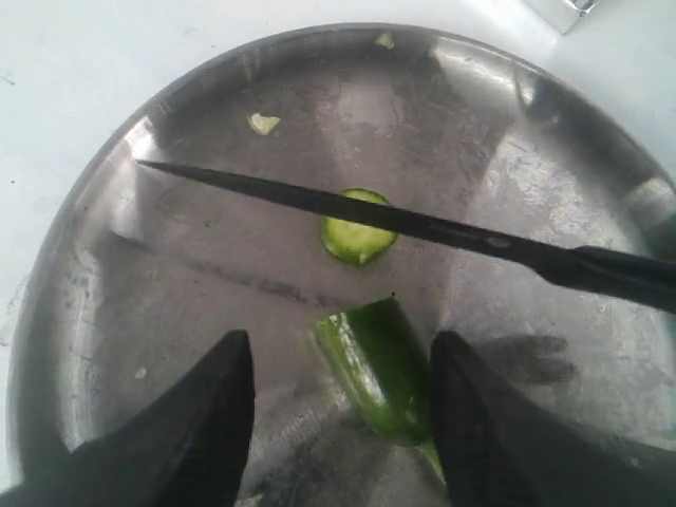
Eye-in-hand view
The vegetable: how far in front of the fingers, along the direction the hand points, in m? Leave out the unit.

0.028

how much to move the arm left or right and up or down so it lines up with the round slice
[m] Leave out the unit. Count right and up as positive.

[0.006, 0.008]

Is the vegetable to the gripper's left or to its right?

right

What is the distance between the camera and the round slice, in m? Leave out the unit.

0.184

Sideways, where's the plate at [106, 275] compared to the fingertips, in m? Leave out the unit. Use signs: + is right.

-0.076

